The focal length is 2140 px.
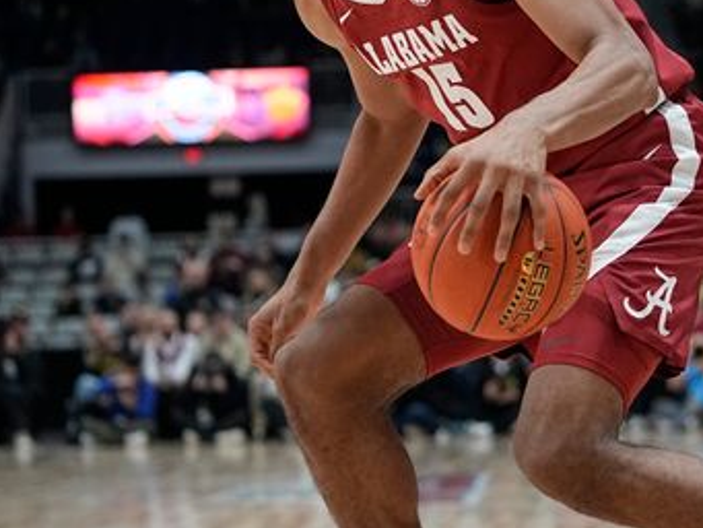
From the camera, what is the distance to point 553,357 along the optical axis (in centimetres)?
318

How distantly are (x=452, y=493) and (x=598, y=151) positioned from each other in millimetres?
6740

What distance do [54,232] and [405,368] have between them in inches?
942

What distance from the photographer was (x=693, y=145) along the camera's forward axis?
3.35 m

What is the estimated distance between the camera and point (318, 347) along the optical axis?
3.32m

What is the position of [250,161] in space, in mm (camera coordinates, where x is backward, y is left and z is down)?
(-25604, 1200, -1216)

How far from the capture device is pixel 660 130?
334 cm

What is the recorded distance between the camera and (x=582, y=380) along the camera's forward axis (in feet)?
10.3

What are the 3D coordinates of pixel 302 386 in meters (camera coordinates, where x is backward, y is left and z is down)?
(-3.31, 0.08, 0.19)

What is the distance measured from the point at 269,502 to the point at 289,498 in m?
0.25

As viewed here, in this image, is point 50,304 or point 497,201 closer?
point 497,201

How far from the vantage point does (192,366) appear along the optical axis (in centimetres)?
1683

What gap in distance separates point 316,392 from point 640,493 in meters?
0.53

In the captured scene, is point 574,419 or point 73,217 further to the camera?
point 73,217

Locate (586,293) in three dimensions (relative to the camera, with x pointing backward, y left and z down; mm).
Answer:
(-3206, -353, 45)

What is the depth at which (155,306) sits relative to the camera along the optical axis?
18.6 meters

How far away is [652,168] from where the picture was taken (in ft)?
10.9

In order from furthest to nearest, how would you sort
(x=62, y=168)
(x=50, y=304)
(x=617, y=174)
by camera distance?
(x=62, y=168) → (x=50, y=304) → (x=617, y=174)

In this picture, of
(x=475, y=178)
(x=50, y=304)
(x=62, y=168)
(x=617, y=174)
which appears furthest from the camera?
(x=62, y=168)

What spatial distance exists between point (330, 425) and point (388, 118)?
0.64 m

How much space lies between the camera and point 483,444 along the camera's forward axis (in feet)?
48.1

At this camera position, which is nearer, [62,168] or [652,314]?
[652,314]

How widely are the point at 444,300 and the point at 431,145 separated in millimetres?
20194
